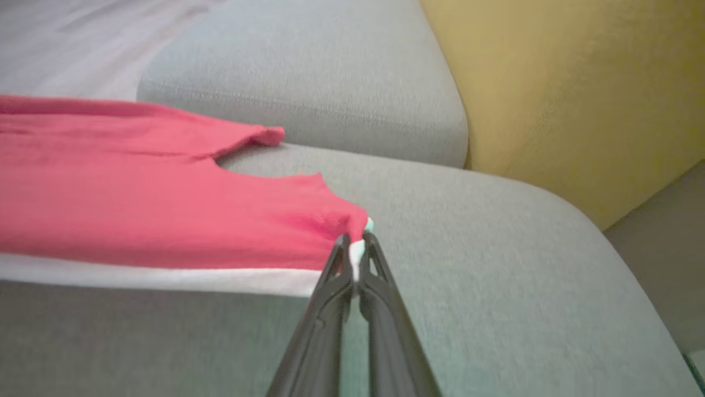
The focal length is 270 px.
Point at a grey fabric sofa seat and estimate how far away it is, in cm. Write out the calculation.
Pixel: (326, 68)
Endpoints: (169, 45), (455, 86)
Apparent size = sqrt((455 - 169)^2 + (86 - 45)^2) = 289 px
Real size: about 50.2 cm
Distance from the camera = focal length * real size / apparent size = 270 * 50.2 / 289 = 46.9 cm
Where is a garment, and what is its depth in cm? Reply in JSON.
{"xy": [121, 196], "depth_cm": 18.0}
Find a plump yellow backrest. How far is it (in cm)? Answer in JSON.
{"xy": [579, 70], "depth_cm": 31.6}
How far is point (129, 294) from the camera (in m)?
0.156
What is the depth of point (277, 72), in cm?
41.6
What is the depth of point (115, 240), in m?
0.151
